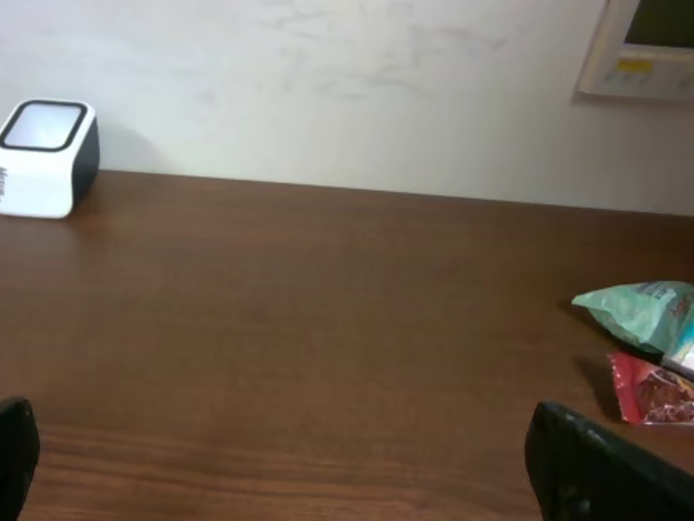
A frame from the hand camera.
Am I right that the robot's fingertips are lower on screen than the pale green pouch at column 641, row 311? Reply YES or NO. YES
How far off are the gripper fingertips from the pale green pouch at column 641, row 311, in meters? 0.404
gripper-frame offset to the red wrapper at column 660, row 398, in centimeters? right by 24.6, down by 15.3, forward by 17.9
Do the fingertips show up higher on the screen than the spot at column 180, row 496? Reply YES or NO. YES
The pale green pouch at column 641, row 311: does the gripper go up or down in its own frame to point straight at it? down
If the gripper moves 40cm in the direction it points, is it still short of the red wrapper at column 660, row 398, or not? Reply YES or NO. NO
